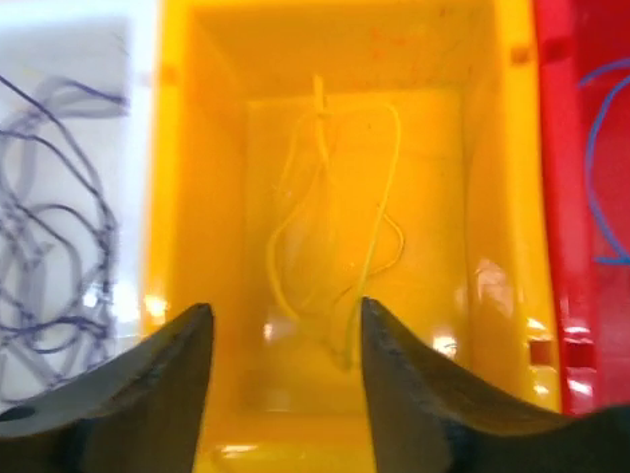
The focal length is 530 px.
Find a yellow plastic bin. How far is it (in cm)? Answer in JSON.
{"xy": [347, 150], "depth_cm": 23.8}
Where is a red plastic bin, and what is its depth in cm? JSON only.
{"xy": [610, 6], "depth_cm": 17.4}
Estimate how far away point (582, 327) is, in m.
0.149
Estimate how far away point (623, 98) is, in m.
0.226
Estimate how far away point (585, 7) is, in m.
0.175
